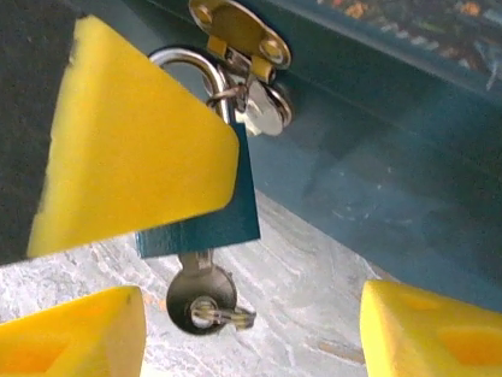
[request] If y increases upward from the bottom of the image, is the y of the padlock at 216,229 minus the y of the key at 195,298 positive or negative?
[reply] positive
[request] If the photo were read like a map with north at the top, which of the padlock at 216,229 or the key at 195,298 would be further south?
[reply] the key
